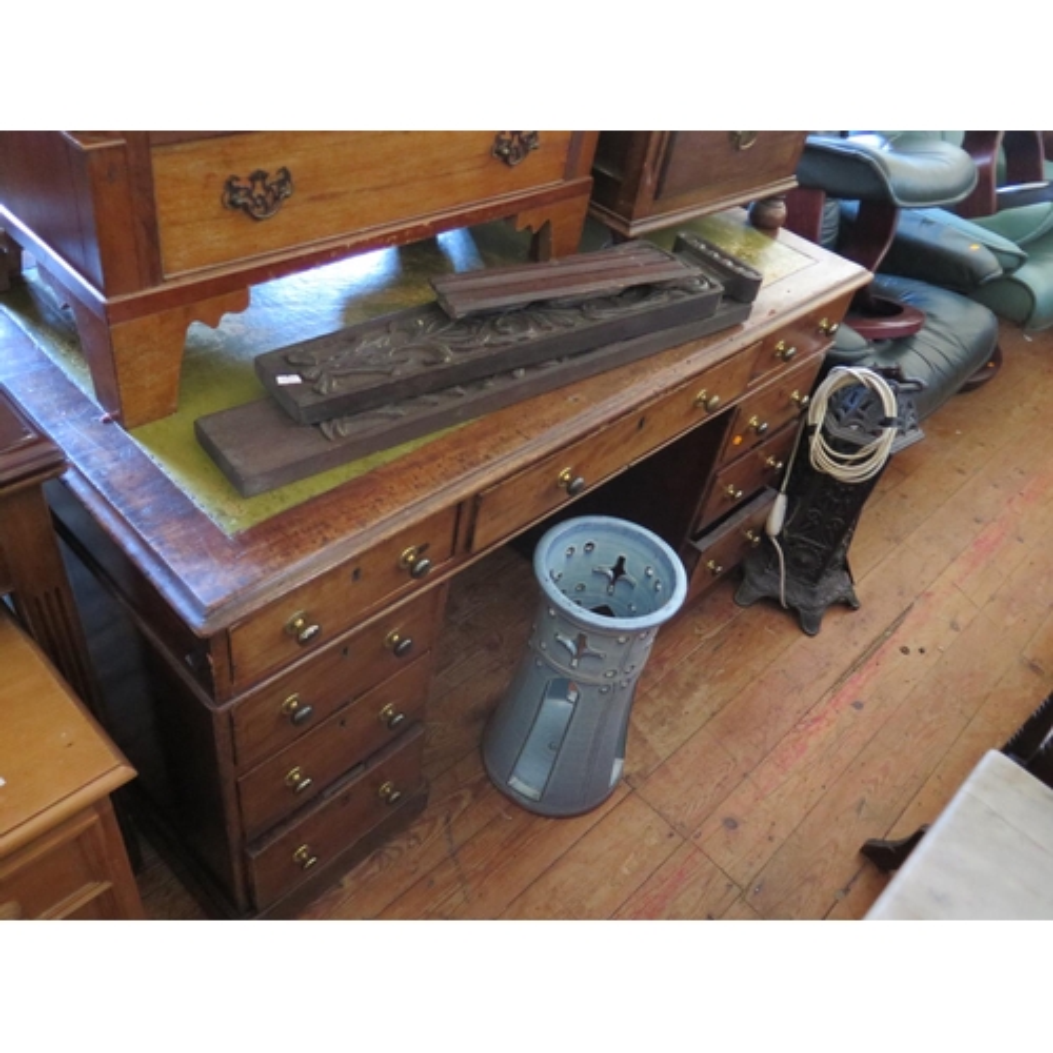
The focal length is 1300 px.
Is the spot at pixel x=47, y=900 in excess of 120 centimetres from the lens?
yes
What is the depth value of the spot at pixel x=455, y=696?
around 297 centimetres
For this image, determine the depth of the small wooden cabinet at x=687, y=173.
around 245 centimetres
how far is the carved wood plaque at x=405, y=420 from the pedestal drawer at x=329, y=186 in real life
around 36 centimetres
Which object has the greater depth, the spot at pixel x=607, y=175 or the carved wood plaque at x=405, y=420?
the spot at pixel x=607, y=175
From the spot at pixel x=373, y=363, how far is the small wooden cabinet at x=687, y=173?
around 83 centimetres
What depth does the camera see the pedestal drawer at x=329, y=186 at?
around 193 centimetres
Camera distance of the spot at pixel x=373, y=363?
around 198 centimetres
